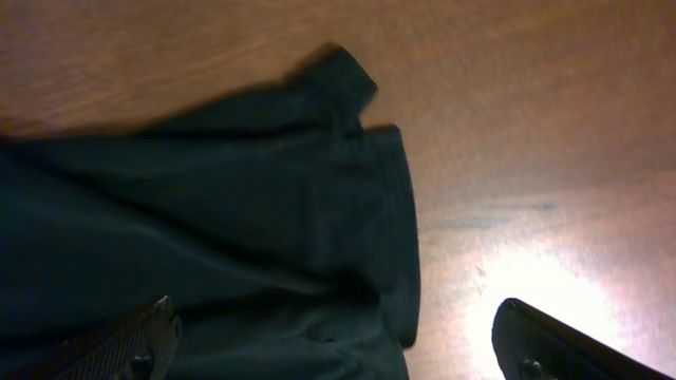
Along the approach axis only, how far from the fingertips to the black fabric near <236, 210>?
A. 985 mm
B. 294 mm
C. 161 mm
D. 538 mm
C
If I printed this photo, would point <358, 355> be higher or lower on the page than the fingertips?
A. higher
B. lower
B
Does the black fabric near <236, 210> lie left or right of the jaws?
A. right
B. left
B
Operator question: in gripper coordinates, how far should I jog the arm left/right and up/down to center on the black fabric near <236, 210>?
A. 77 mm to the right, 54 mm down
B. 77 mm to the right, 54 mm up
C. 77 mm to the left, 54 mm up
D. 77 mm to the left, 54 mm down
D
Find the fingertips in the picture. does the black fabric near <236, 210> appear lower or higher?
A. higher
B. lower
A
